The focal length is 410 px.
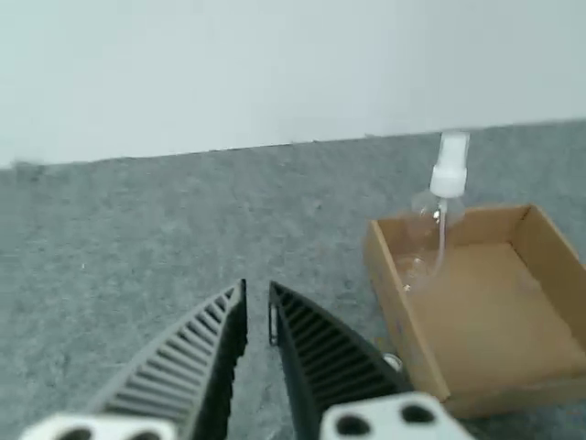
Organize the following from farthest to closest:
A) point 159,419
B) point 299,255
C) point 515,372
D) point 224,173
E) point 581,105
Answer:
point 581,105 > point 224,173 > point 299,255 > point 515,372 > point 159,419

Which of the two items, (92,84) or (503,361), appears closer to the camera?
(503,361)

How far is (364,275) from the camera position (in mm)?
347

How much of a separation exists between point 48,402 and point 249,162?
0.277 meters

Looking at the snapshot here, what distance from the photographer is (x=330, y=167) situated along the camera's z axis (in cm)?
44.1

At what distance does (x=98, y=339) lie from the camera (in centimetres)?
31.1

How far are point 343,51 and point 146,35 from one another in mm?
195

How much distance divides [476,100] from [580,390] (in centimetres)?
35.2

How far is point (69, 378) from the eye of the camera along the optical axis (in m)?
0.294

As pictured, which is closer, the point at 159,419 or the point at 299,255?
the point at 159,419

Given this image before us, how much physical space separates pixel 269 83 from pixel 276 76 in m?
0.010

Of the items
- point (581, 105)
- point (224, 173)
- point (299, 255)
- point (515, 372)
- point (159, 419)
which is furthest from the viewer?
point (581, 105)

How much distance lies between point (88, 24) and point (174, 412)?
0.402 meters

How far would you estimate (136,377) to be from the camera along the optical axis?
8.5cm

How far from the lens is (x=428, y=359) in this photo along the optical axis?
253 millimetres

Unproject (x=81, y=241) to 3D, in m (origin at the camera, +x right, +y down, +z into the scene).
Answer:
(-0.190, 0.014, 0.372)

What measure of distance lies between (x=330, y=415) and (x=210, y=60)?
40.3cm

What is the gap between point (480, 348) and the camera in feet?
1.006

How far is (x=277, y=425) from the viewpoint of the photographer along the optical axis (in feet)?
0.898

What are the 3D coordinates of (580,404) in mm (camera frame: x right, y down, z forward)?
(192, 120, 274)

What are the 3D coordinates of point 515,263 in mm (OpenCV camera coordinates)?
(189, 32, 352)

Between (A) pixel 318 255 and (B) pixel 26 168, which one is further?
(B) pixel 26 168

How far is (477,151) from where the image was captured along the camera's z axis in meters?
0.469
